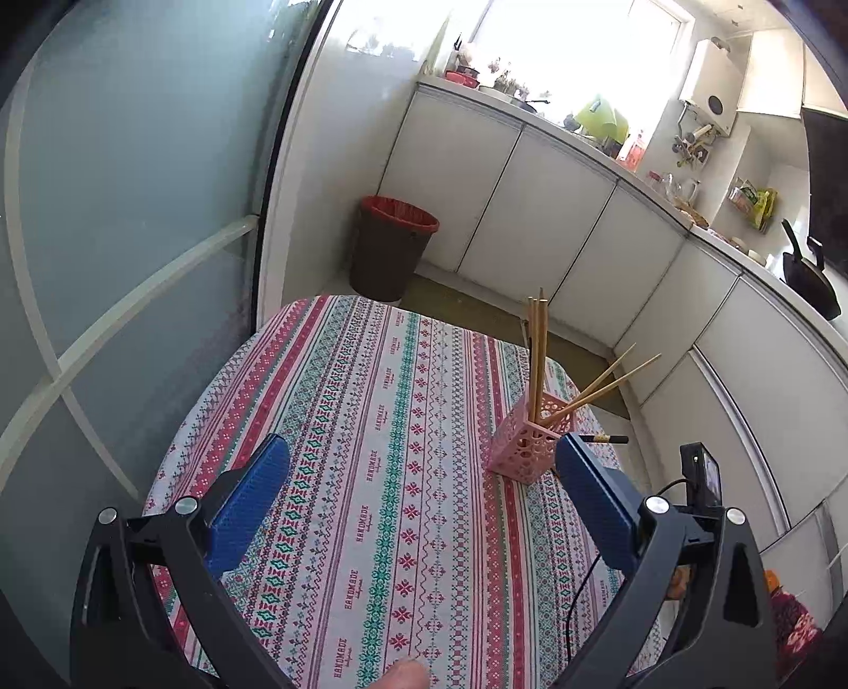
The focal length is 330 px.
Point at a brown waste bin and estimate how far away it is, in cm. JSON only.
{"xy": [396, 230], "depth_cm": 91.8}
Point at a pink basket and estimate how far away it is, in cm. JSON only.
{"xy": [522, 445], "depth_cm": 35.7}
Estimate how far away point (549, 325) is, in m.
1.327
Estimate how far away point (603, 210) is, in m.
1.002
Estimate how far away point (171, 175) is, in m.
0.150
